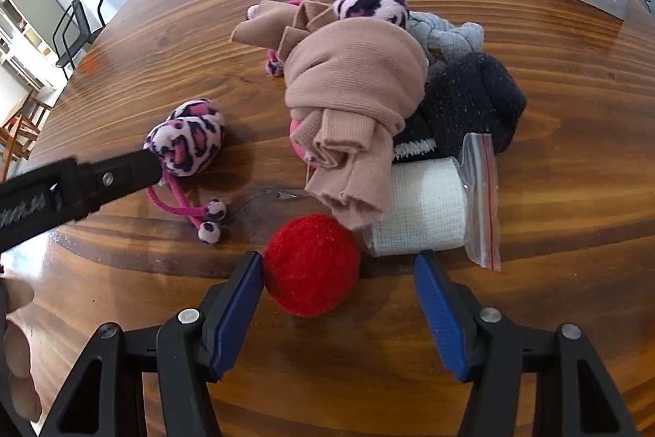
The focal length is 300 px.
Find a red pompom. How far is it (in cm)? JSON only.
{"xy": [310, 257], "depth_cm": 10.8}
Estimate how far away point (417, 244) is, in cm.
10.6
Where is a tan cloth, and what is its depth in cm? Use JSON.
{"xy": [353, 75], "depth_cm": 9.5}
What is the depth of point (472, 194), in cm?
10.5
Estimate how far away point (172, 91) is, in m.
0.234
